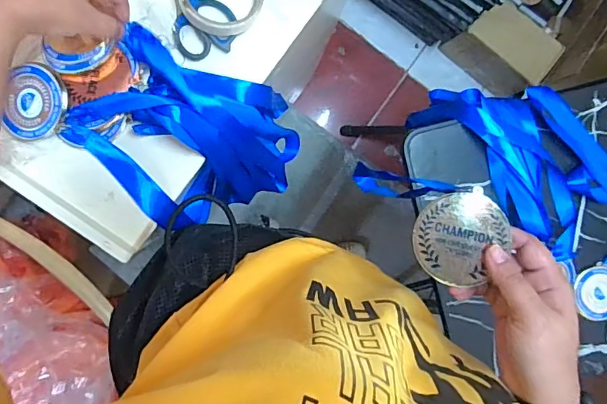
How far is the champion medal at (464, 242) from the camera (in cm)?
38.0
